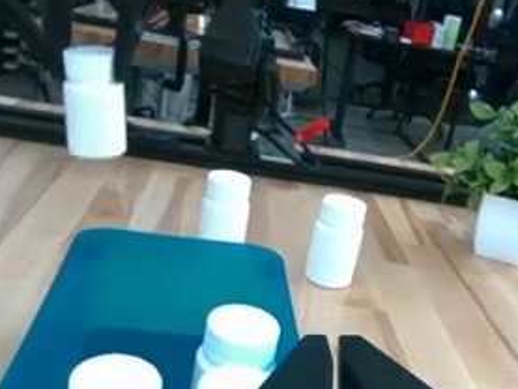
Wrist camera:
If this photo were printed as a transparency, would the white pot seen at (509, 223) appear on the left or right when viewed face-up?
right

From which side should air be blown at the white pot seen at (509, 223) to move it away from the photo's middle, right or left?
left

